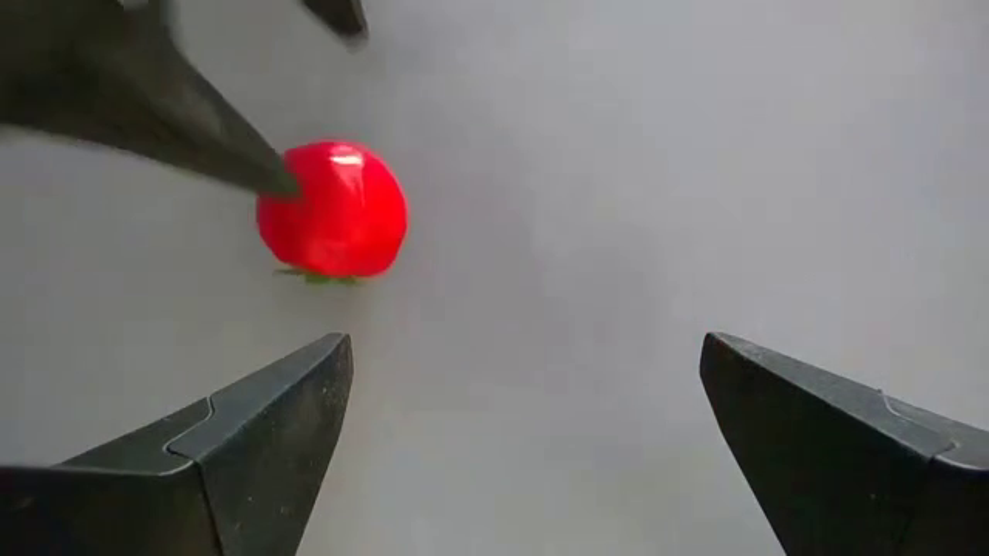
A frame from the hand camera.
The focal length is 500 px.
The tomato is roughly 65 mm across.
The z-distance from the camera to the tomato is 207 mm.
